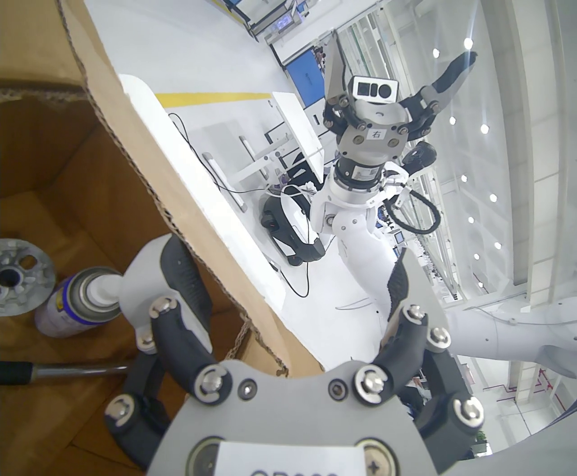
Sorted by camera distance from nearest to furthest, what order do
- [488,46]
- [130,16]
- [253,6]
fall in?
[130,16]
[253,6]
[488,46]

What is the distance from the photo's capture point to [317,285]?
2.437 meters

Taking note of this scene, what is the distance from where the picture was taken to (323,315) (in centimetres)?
227.7

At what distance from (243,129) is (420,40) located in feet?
27.955

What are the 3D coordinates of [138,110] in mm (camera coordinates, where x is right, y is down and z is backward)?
(-292, -238, -383)

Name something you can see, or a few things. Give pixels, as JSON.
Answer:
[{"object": "spray can", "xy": [74, 312]}, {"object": "round grey metal disc", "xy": [23, 279]}]

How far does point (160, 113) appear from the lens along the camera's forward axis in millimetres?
430

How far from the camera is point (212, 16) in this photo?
271.2 centimetres

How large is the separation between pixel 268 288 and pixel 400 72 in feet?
32.500

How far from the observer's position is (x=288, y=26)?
5.429 meters

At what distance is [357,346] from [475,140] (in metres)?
7.557

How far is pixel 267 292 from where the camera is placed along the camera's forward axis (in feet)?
1.814

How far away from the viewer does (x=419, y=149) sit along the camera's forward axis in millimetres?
1629

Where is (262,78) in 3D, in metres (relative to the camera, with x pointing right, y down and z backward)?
(-0.584, -2.891, -3.784)

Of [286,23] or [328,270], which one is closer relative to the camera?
[328,270]

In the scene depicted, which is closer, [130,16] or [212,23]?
[130,16]

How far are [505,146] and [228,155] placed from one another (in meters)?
8.146

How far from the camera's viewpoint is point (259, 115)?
114.22 inches
